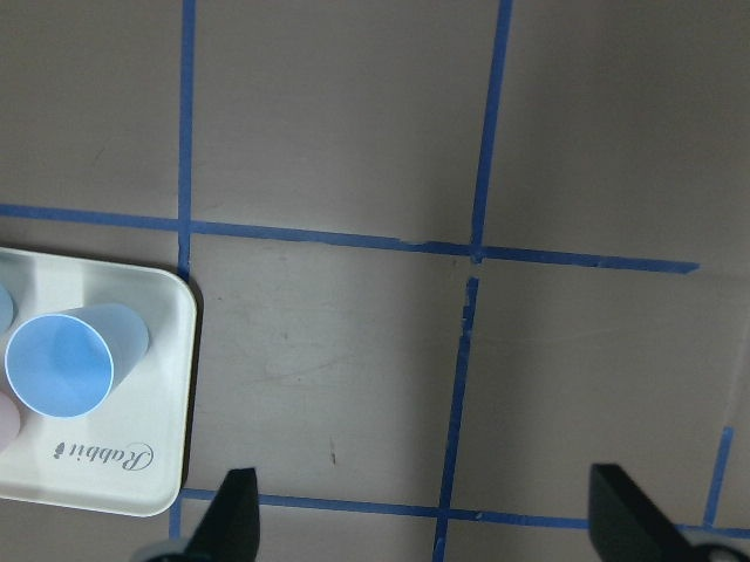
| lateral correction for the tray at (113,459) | Left. |
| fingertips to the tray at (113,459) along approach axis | 30.5 centimetres. |
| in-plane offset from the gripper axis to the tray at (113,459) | Left by 25.0 centimetres, then down by 13.4 centimetres. |
